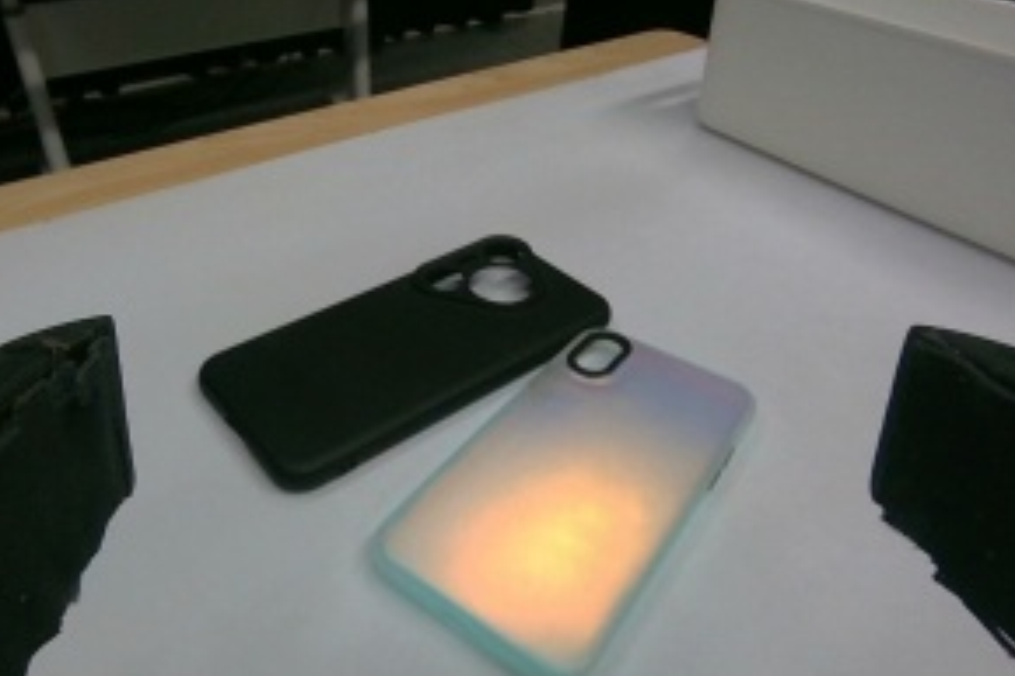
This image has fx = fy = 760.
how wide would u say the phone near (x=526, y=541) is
2.8 in.

